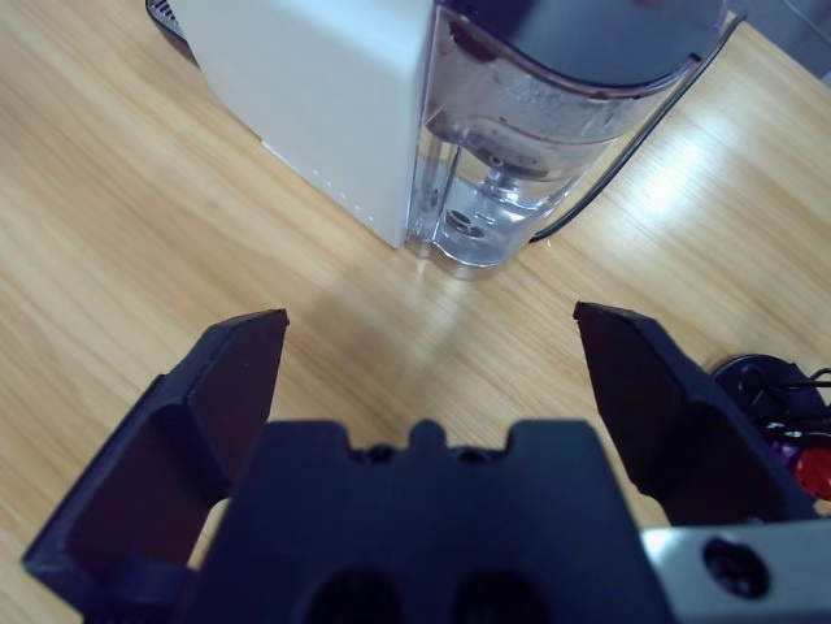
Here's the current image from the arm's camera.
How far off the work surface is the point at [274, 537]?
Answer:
0.200 meters
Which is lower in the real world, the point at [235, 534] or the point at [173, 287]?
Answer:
the point at [173, 287]
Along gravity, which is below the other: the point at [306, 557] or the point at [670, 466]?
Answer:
the point at [670, 466]
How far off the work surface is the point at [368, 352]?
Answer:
0.000 meters
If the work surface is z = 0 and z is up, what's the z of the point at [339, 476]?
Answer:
0.196 meters
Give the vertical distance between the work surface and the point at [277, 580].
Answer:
0.204 meters
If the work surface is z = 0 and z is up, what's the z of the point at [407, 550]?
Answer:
0.204 meters
